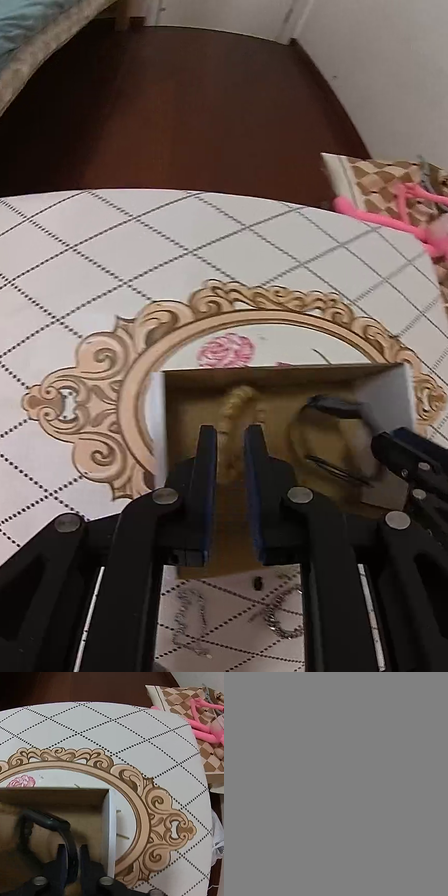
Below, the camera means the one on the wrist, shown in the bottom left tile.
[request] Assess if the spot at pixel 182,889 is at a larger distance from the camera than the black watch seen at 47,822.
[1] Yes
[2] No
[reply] 1
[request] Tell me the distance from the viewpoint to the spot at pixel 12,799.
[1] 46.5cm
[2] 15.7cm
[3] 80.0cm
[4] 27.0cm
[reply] 2
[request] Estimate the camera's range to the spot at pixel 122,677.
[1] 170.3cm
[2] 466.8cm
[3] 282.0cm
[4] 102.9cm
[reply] 4
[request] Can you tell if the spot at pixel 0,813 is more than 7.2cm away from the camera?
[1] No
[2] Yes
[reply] 2
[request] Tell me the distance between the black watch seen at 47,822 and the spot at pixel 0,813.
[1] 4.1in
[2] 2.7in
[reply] 1
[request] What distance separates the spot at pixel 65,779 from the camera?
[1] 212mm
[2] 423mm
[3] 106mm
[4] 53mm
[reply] 1
